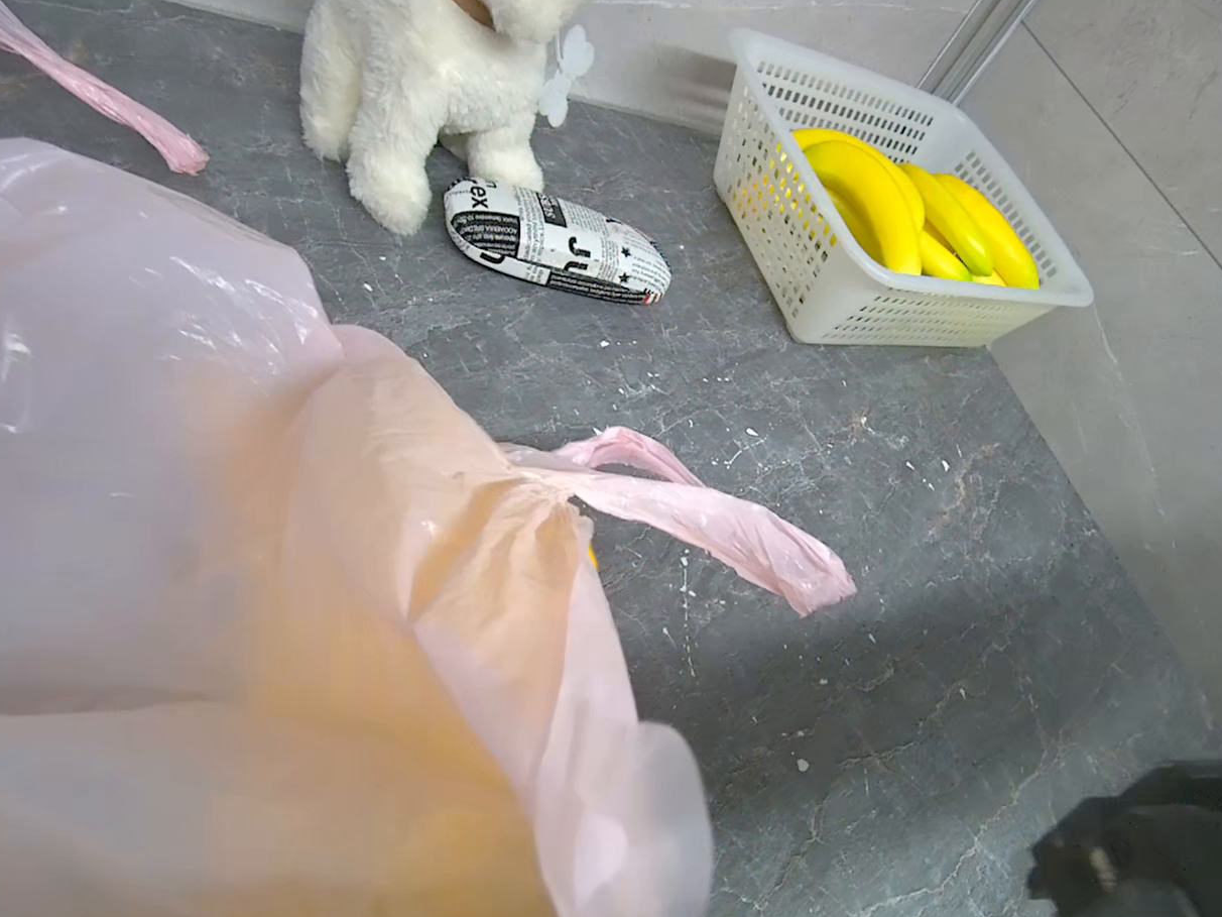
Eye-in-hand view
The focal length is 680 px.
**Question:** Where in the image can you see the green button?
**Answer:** can't see any green button

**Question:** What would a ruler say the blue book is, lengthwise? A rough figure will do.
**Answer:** no blue book in view

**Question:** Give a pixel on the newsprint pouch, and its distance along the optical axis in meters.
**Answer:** column 555, row 249, 0.45 m

